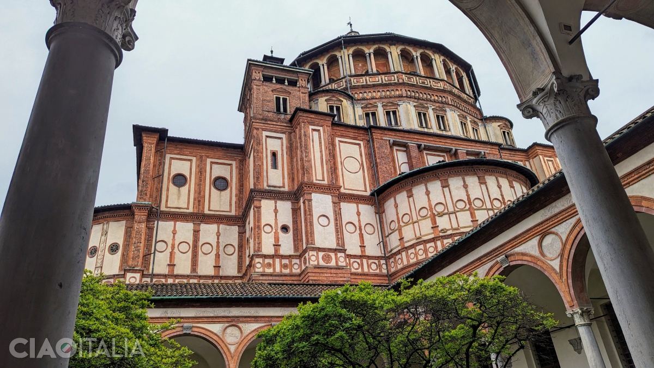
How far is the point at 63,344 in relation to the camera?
9.96 feet

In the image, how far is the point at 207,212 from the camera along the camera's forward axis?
27.2 metres

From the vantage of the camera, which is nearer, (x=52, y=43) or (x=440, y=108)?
(x=52, y=43)

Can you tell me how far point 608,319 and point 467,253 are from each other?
14.8 feet

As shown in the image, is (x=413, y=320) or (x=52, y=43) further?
(x=413, y=320)

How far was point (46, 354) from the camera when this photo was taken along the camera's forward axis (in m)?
2.88

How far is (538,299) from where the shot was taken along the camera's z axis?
1655 centimetres

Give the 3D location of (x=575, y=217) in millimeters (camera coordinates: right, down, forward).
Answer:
(6524, 872, 12758)

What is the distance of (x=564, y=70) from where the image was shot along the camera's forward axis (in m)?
6.35

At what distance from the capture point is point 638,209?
1128 centimetres

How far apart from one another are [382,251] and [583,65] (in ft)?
63.4

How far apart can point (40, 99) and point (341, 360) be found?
8746mm

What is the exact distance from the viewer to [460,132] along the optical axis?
35.2 meters

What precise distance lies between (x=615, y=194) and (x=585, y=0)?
11.0 ft

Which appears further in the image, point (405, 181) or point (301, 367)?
point (405, 181)

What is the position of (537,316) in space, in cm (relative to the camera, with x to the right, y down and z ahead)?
(480, 302, 1111)

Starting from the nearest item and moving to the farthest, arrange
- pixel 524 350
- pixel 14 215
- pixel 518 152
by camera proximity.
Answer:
pixel 14 215 → pixel 524 350 → pixel 518 152

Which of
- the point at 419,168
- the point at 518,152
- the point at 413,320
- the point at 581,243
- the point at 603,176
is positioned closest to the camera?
the point at 603,176

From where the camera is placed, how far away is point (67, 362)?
10.3 feet

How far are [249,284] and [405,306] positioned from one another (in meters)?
10.0

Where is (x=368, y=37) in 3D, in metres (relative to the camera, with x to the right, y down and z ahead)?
(3.22, -11.32, 37.56)

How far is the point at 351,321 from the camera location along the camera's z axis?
10.4 m

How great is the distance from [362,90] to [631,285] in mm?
31702
